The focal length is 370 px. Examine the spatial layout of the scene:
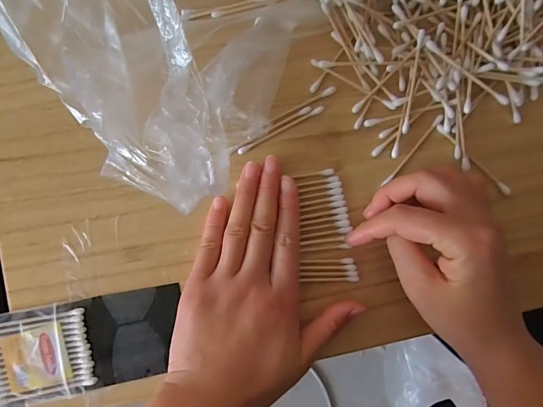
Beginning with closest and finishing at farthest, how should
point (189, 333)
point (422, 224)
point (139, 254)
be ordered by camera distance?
point (422, 224), point (189, 333), point (139, 254)

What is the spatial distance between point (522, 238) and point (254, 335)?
0.208 metres

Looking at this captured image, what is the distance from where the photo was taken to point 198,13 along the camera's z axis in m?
0.274

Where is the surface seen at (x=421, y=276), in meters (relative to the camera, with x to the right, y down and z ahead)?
(0.089, 0.043, 0.220)

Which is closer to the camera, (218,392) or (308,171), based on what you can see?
(218,392)

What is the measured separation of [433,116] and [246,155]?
0.143m

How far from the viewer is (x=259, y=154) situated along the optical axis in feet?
0.888

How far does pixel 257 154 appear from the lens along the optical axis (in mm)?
271

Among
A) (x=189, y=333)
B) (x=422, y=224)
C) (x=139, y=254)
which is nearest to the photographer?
(x=422, y=224)

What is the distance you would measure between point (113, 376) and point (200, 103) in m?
0.199

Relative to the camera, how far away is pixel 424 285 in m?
0.218

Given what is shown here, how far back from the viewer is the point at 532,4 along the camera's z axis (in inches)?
10.37

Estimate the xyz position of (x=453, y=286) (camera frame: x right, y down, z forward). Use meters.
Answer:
(0.103, 0.047, 0.209)

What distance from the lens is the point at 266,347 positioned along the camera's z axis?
23.3 centimetres

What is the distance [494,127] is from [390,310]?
15.8 centimetres

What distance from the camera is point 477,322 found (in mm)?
207

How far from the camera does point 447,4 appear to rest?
0.275 metres

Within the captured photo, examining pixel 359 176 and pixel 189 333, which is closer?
pixel 189 333

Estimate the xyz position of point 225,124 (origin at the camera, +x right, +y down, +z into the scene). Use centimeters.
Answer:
(-3.3, -5.7, 26.6)

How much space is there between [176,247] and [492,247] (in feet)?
0.657

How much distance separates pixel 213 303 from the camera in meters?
0.241

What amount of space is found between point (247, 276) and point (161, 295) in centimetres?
6.8

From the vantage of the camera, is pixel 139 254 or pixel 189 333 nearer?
pixel 189 333
